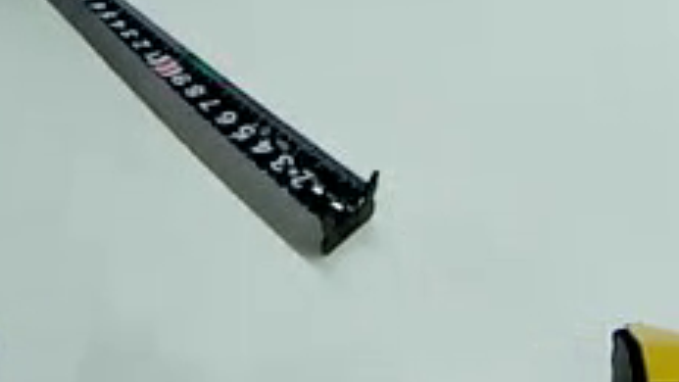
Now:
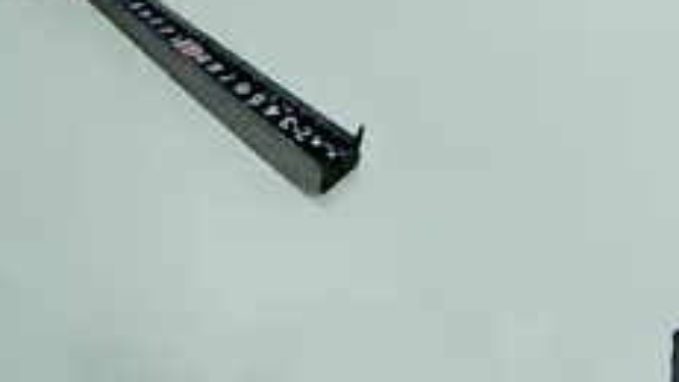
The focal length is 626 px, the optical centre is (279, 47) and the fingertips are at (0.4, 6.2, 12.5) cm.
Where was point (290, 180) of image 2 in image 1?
[286, 239]
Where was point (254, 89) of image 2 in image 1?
[241, 119]
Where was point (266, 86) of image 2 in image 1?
[256, 115]
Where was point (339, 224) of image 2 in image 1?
[343, 291]
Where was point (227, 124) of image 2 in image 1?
[209, 164]
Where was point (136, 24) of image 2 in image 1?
[109, 37]
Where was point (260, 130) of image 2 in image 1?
[248, 174]
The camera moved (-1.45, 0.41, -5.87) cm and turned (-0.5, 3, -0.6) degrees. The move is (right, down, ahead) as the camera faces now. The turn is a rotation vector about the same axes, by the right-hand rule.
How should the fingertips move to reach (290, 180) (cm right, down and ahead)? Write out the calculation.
Match in image 1: (286, 239)
Lens distortion: small
Corrected for the turn = (286, 239) rotated by (0.5, -3, 0.6) degrees = (251, 233)
Shift in y = 233 - 180 = 53 px
Pixels from centre = 233 - 47 = 186 px
Depth = (focal length * move down - pixels from centre * move ahead) / shift = (626 * 0.41 - 186 * (-5.87)) / 53 = (256.66 - (-1091.82)) / 53 = 1348.48 / 53 = 25.4 cm
Right of the camera = (x - centre x) * depth / focal length = (290 - 279) * 25.4 / 626 = 0.4 cm
Down from the camera = (y - centre y) * depth / focal length = (180 - 47) * 25.4 / 626 = 5.4 cm
From the fingertips = (right, down, depth) - fingertips = (0.4, 5.4, 25.4) - (0.4, 6.2, 12.5) = (0.0, -0.8, 12.9) cm
Between the fingers? no
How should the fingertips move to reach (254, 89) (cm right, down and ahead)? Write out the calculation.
Match in image 1: (241, 119)
Lens distortion: small
Corrected for the turn = (241, 119) rotated by (0.5, -3, 0.6) degrees = (207, 113)
Shift in x = 207 - 254 = -47 px
Pixels from centre = 207 - 279 = -72 px
Depth = (focal length * move right - pixels from centre * move ahead) / shift = (626 * (-1.45) - (-72) * (-5.87)) / (-47) = (-907.7 - 422.64) / (-47) = -1330.34 / (-47) = 28.3 cm
Right of the camera = (x - centre x) * depth / focal length = (254 - 279) * 28.3 / 626 = -1.1 cm
Down from the camera = (y - centre y) * depth / focal length = (89 - 47) * 28.3 / 626 = 1.9 cm
From the fingertips = (right, down, depth) - fingertips = (-1.1, 1.9, 28.3) - (0.4, 6.2, 12.5) = (-1.5, -4.3, 15.8) cm
Between the fingers? no
